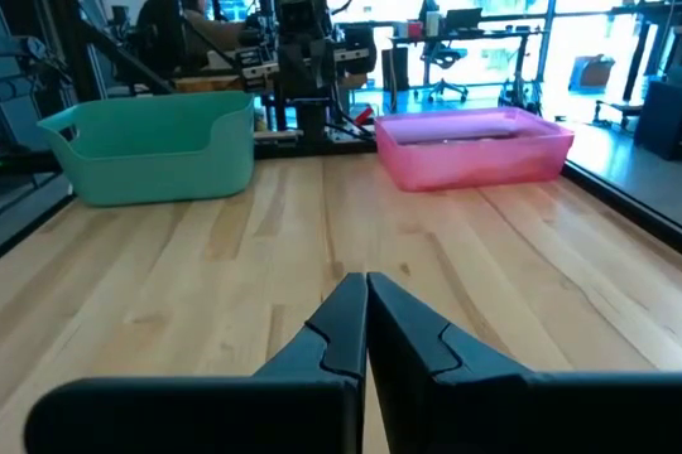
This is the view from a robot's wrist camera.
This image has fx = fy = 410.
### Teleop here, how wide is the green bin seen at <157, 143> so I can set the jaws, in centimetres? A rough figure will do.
About 25 cm.

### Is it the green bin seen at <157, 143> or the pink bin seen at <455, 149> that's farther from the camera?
The green bin.

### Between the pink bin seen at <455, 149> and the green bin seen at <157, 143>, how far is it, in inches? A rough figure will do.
About 19 in.

